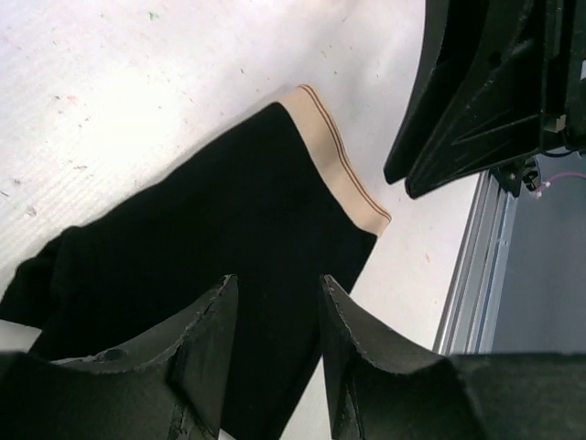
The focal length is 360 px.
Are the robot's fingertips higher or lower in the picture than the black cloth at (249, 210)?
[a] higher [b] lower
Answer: b
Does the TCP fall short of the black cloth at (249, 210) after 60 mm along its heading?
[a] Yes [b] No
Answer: a
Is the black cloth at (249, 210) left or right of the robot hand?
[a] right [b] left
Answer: b
